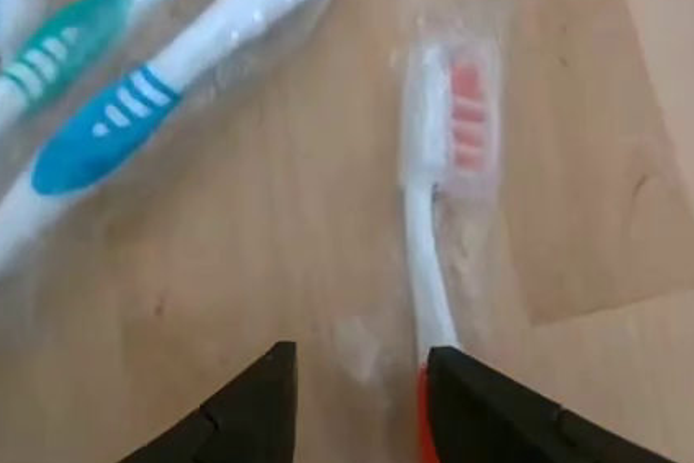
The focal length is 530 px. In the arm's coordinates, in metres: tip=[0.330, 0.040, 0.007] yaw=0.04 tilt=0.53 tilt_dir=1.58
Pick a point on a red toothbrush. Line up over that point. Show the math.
Red toothbrush: pixel (426, 257)
Where the gripper would land: (352, 363)
Gap right in the picture ≈ 0.016 m
Gap up in the picture ≈ 0.024 m
Picture right, in the arm's axes = (cos(yaw), sin(yaw)) = (cos(0.04), sin(0.04)) = (0.999, 0.040)
Picture up, in the arm's axes = (-sin(yaw), cos(yaw)) = (-0.040, 0.999)
Move = gap right × picture right + gap up × picture up = 0.016 × (0.999, 0.040) + 0.024 × (-0.040, 0.999) = (0.015, 0.025) m
New position = tip + move = (0.330, 0.040) + (0.015, 0.025) = (0.345, 0.065) m
Length of the move = √(0.015² + 0.025²) = 0.029 m
Already lined up (within 0.02 m)? 0.029 ≥ 0.02, so no
